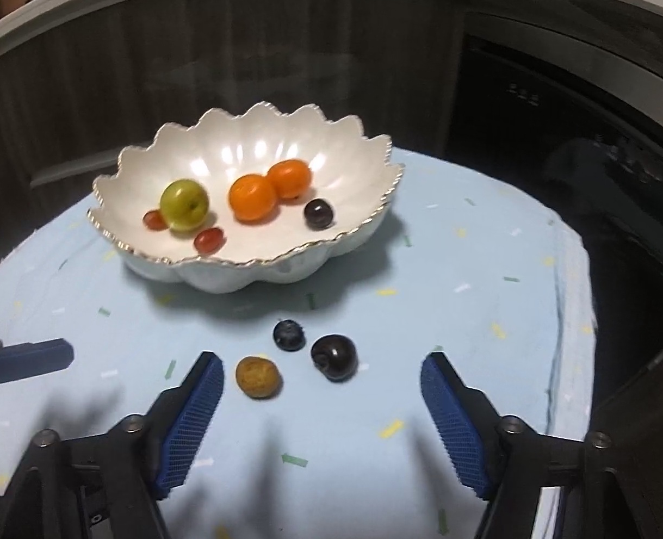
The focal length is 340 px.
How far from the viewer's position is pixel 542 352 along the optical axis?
211 mm

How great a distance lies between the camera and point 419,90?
2.021 ft

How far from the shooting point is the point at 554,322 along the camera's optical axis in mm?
230

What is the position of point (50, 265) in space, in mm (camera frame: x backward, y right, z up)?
(-261, -295, 3)

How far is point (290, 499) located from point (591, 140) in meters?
0.475

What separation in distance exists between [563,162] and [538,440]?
446 millimetres

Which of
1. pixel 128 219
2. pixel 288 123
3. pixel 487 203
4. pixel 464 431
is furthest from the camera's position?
pixel 288 123

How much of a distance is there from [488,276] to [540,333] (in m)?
0.070

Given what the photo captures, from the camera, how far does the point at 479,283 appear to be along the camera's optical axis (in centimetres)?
26.4

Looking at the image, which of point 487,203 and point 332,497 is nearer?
point 332,497

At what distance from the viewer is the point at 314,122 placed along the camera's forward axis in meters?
0.368

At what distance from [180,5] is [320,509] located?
693mm

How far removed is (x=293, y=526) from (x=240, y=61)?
2.150 feet

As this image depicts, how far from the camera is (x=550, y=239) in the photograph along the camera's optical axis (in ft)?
0.966

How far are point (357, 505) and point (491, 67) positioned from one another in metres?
0.620

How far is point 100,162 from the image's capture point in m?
0.573

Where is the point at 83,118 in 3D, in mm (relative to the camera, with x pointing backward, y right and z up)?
(-495, -506, 308)

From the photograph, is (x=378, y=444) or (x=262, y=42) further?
(x=262, y=42)

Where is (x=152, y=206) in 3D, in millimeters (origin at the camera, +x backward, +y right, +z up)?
(-305, -184, 64)

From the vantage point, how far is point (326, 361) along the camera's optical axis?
7.78 inches

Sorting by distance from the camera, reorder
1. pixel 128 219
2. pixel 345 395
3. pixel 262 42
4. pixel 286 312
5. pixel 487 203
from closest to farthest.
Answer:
pixel 345 395
pixel 286 312
pixel 128 219
pixel 487 203
pixel 262 42

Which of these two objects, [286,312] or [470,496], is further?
[286,312]

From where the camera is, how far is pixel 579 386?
0.186 meters
